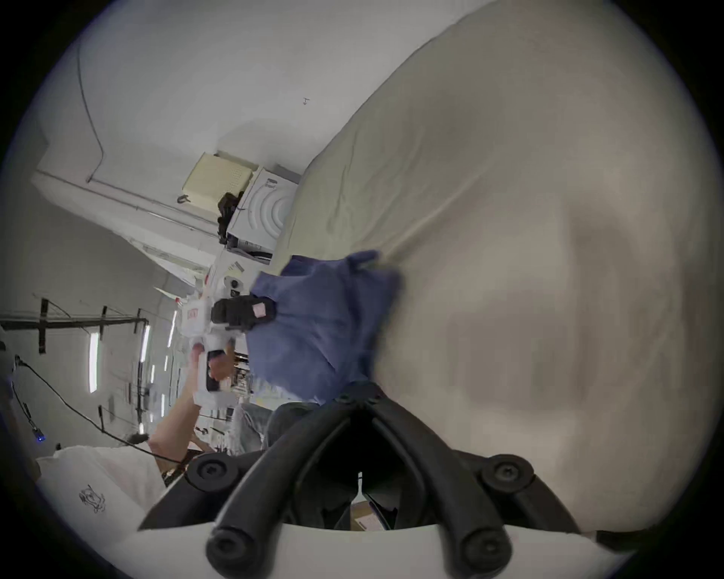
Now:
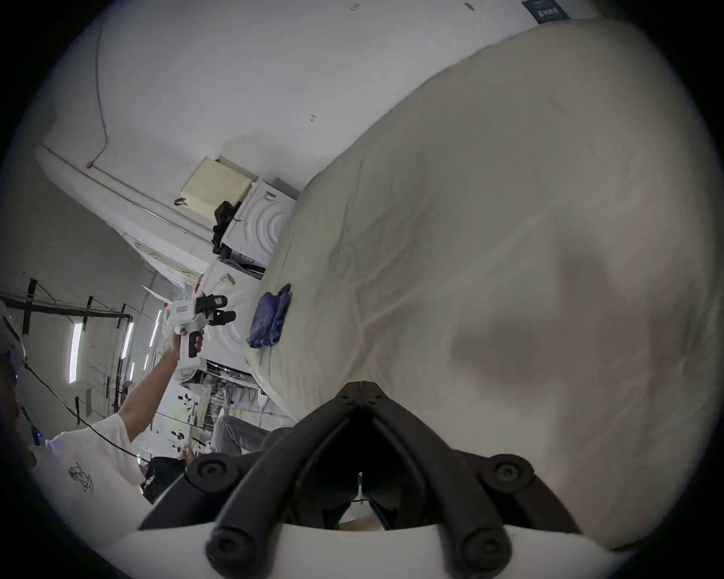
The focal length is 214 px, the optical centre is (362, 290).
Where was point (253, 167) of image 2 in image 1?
[253, 157]
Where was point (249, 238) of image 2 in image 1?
[254, 226]
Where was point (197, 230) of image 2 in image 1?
[203, 225]
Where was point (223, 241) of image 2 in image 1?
[229, 231]
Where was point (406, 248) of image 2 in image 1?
[397, 197]
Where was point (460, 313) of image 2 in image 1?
[453, 244]
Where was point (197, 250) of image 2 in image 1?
[205, 245]
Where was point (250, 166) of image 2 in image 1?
[249, 156]
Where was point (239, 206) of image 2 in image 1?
[241, 196]
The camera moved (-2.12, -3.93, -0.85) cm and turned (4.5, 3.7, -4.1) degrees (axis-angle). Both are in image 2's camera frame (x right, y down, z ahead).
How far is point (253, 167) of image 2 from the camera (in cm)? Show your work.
Same point in image 1: (253, 157)
Lens distortion: too large to triangulate
Estimated depth ≈ 133.0 cm
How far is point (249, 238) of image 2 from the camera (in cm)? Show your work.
Same point in image 1: (254, 226)
Lens distortion: too large to triangulate
Estimated depth ≈ 119.6 cm
